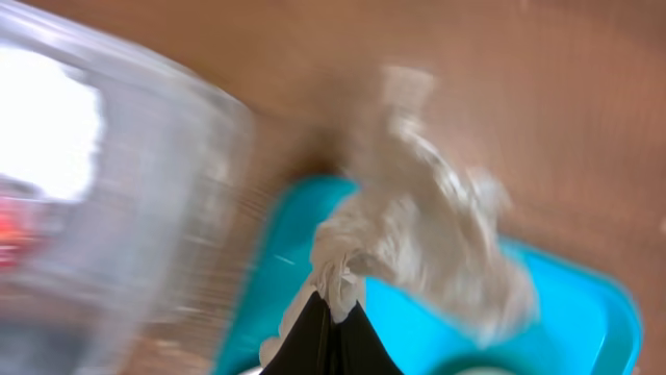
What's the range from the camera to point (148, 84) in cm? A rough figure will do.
27 centimeters.
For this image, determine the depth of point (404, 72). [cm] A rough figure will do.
27 centimeters.
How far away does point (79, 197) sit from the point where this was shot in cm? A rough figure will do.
27 centimeters.
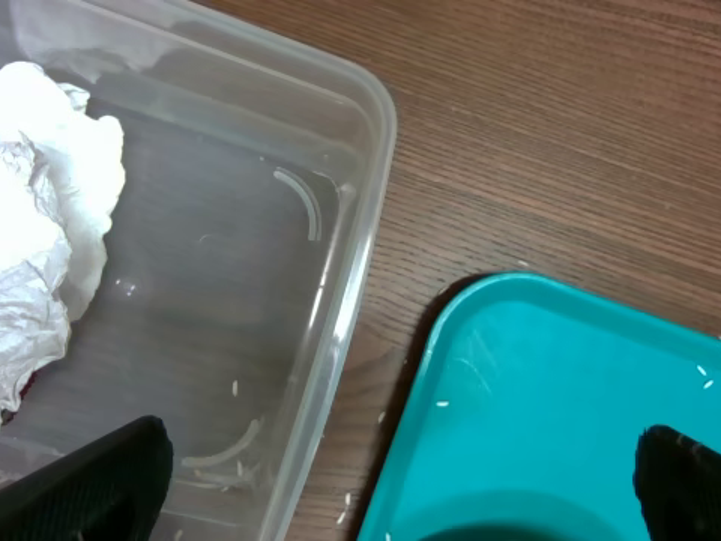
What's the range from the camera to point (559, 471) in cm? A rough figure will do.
25 centimeters.
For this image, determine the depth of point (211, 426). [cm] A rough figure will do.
24 centimeters.
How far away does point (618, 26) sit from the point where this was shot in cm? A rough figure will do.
27 centimeters.
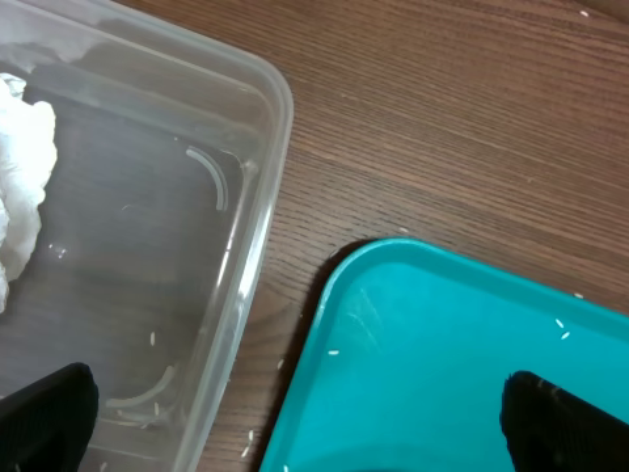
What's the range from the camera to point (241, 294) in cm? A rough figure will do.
24 centimeters.
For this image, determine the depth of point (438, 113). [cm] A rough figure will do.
27 centimeters.
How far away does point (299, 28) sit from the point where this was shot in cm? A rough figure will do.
26 centimeters.
